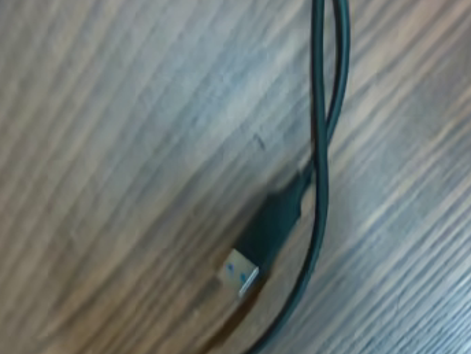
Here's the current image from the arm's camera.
Prompt: How long is it, the USB plug @ (x=264, y=236), in inches?
Response: Roughly 2.0in.

Prompt: will need to grip the USB plug @ (x=264, y=236), how wide is it
Answer in inches.
Response: 0.6in wide.

Prompt: what is distance of the USB plug @ (x=264, y=236) to the camera
Answer in inches.
Response: Around 6.6in.

